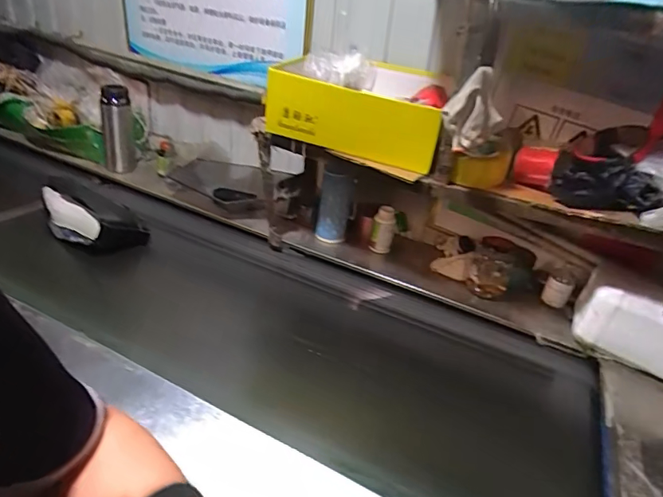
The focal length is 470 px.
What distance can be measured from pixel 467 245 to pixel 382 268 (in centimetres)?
21.8

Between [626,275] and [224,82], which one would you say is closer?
[626,275]

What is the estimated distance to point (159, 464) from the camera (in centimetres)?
33.0

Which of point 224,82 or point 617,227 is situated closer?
point 617,227

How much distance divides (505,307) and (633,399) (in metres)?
0.277

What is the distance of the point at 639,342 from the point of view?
837mm

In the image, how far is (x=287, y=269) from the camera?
1042 mm

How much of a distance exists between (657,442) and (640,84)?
0.652m

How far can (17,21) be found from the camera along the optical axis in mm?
1476

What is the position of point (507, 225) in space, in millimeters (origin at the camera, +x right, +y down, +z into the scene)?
(393, -51, 1039)

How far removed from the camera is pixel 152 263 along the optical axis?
1007 millimetres

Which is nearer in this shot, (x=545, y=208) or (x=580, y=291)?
(x=545, y=208)

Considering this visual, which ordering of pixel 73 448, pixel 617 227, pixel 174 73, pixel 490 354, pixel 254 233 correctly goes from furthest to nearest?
pixel 174 73 → pixel 254 233 → pixel 490 354 → pixel 617 227 → pixel 73 448

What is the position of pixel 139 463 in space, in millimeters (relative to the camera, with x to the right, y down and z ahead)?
(-132, 147, 324)

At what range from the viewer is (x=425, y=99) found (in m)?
0.835

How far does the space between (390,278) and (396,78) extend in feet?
1.388

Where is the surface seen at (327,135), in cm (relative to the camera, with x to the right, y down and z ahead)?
(-0.8, -20.8, 85.8)

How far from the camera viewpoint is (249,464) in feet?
1.894

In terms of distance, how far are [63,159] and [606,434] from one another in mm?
1432

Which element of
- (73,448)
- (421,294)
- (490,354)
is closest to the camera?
(73,448)

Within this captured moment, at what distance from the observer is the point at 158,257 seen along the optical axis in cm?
102.6

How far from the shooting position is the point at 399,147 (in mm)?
887

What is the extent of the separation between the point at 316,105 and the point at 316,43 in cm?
43.2
